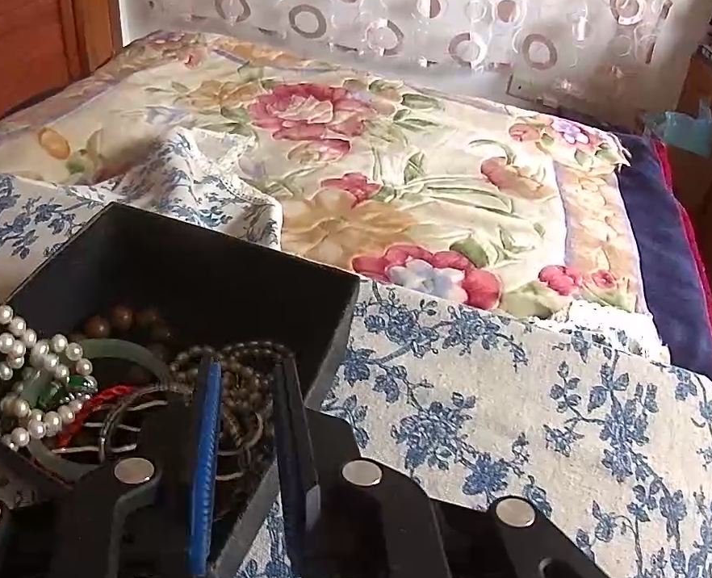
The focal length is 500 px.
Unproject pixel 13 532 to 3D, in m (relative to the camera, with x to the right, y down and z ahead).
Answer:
(-0.049, 0.039, 0.056)

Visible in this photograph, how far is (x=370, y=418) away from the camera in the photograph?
22.4 centimetres

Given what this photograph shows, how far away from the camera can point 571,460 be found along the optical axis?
218mm

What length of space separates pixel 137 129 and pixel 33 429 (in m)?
0.88

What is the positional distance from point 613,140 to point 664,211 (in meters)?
0.28

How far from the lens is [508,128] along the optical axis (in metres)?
1.11

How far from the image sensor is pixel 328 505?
0.08 m

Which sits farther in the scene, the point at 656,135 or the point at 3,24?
the point at 656,135

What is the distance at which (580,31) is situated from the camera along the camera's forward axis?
5.210ft

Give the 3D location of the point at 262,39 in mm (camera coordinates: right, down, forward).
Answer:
(-361, -1058, 1903)

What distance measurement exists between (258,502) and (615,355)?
220 mm

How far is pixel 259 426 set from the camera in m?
0.19

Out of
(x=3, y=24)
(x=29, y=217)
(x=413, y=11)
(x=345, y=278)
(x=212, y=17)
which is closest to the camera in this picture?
(x=345, y=278)

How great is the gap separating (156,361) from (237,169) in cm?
70.3

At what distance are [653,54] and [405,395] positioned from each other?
6.594ft

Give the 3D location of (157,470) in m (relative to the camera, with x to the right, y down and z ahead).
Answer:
(-0.032, 0.031, 0.076)

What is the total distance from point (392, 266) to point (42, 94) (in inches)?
38.25

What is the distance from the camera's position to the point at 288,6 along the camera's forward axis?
1.78 metres

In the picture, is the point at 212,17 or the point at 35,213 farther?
the point at 212,17

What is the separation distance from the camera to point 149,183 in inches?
26.87

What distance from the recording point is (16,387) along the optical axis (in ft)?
0.56

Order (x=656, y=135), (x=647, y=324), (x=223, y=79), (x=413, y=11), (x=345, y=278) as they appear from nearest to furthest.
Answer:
(x=345, y=278) < (x=647, y=324) < (x=223, y=79) < (x=656, y=135) < (x=413, y=11)

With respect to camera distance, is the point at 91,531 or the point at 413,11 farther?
the point at 413,11
